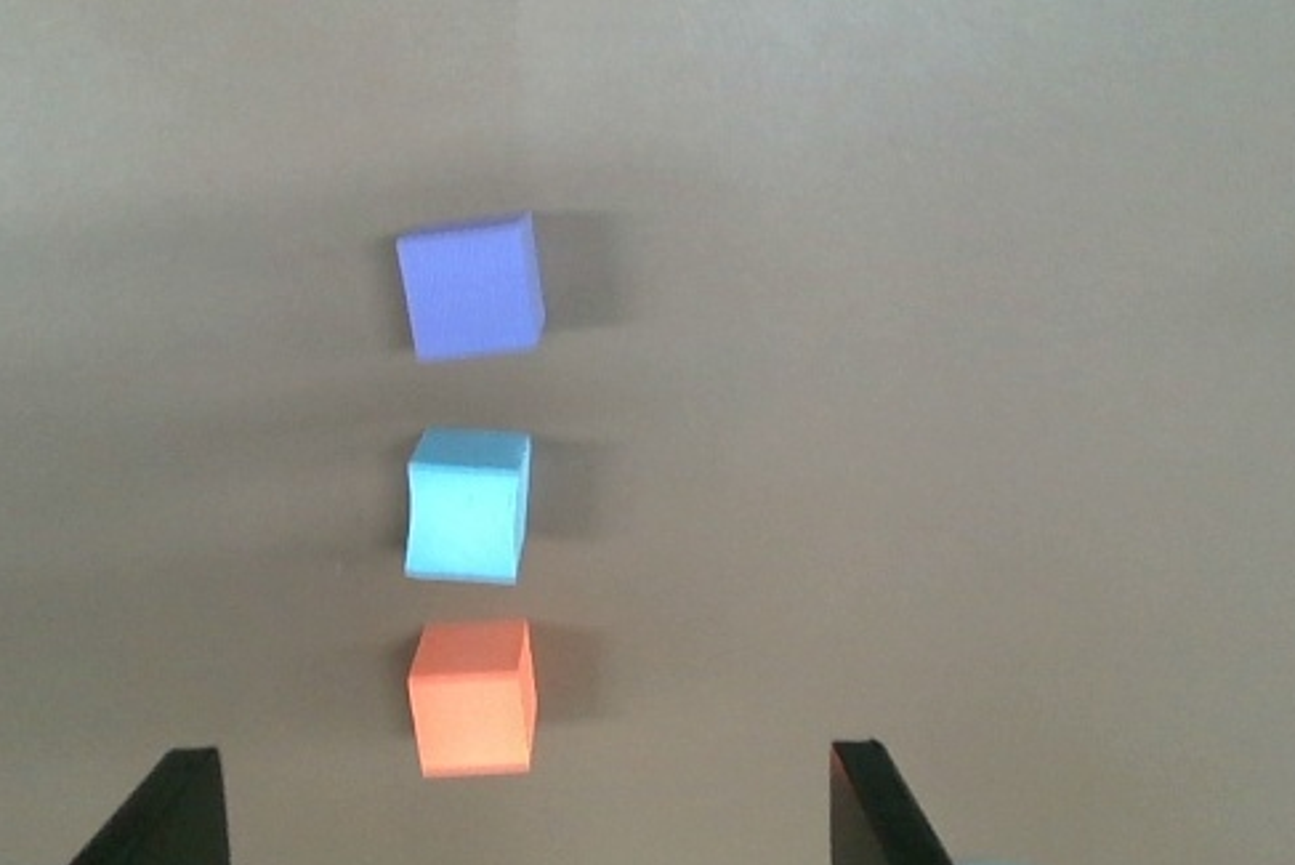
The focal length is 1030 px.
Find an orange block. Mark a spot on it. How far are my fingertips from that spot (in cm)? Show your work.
Where the fingertips would meet: at (529, 759), depth ≈ 16.4 cm
Orange block: at (469, 680), depth ≈ 56.4 cm
Ahead = object depth - fingertip depth = 56.4 - 16.4 = 40.0 cm
Right of the fingertips ≈ -5.9 cm
Down from the fingertips ≈ 10.2 cm
Total distance = sqrt(ahead^2 + right^2 + down^2) = sqrt(40.0^2 + (-5.9)^2 + 10.2^2) = 41.7 cm
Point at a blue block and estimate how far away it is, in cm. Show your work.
Position in the image: (469, 475)
Opposite edges: (462, 578), (471, 430)
Apparent size = sqrt((471 - 462)^2 + (578 - 430)^2) = 148 px
Actual size ≈ 8.2 cm
Distance from the camera = focal length * actual size / apparent size = 1030 * 8.2 / 148 = 57.1 cm
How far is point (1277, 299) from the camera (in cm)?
54.4
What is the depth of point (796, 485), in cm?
58.5
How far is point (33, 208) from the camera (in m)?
0.553
